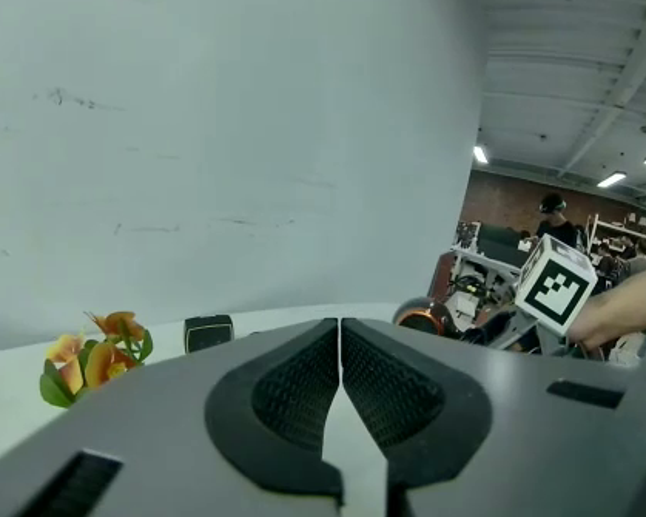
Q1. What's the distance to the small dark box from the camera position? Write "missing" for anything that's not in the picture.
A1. 11.5 inches

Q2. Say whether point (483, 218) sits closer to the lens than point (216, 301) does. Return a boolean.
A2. false

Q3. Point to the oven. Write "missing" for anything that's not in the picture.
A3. missing

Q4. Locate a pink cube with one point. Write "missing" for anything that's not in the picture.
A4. missing

